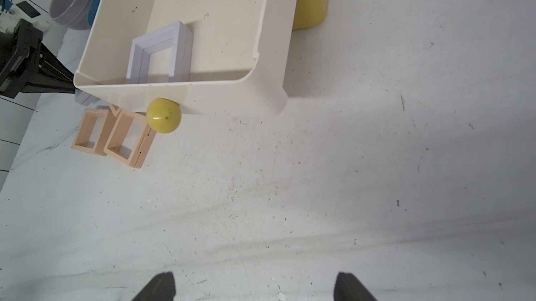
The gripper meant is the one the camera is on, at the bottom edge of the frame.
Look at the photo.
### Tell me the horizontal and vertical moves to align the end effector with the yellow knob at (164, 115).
Aligning the claw with the yellow knob at (164, 115) in the tool frame takes 8 cm left and 2 cm up.

